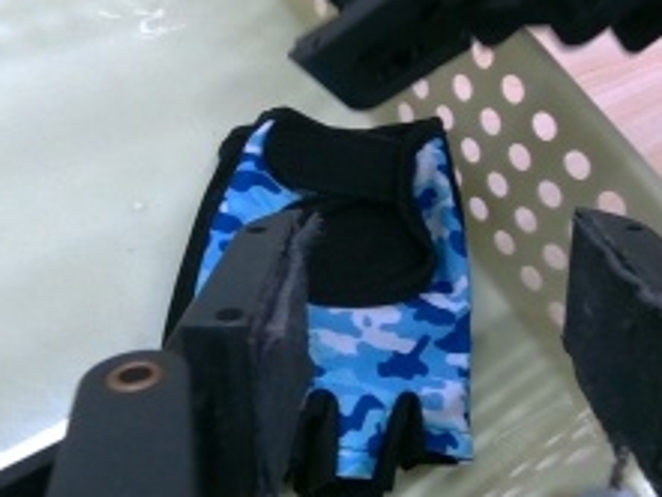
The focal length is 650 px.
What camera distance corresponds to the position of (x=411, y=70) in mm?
148

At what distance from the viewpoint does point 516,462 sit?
20.6 centimetres

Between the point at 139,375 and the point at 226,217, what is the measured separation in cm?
13.5

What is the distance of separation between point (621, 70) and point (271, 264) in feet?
0.932

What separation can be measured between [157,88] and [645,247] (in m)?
0.203

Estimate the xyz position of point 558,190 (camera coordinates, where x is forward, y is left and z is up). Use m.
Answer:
(0.189, -0.068, 0.018)

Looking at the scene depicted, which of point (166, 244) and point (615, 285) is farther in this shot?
point (166, 244)

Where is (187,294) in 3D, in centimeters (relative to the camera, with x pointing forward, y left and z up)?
(20.1, 4.3, -1.4)

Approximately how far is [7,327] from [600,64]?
0.908 ft

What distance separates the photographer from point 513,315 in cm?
23.0

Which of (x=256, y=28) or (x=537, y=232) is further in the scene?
(x=256, y=28)

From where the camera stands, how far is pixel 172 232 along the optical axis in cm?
22.2

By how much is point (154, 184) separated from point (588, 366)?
0.173 m

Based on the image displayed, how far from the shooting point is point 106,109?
23.9 cm

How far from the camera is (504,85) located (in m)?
0.190

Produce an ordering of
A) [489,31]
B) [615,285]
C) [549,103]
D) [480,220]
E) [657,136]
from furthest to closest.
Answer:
[657,136]
[480,220]
[549,103]
[489,31]
[615,285]

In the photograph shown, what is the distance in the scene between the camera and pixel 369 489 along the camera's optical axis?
179mm

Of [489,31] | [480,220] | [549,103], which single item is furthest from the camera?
[480,220]

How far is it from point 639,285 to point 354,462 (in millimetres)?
117

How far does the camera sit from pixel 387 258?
0.677ft

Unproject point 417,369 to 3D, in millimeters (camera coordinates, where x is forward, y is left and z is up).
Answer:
(192, -26, -35)

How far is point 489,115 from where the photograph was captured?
20.1 centimetres

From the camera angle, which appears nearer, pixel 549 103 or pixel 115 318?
pixel 549 103
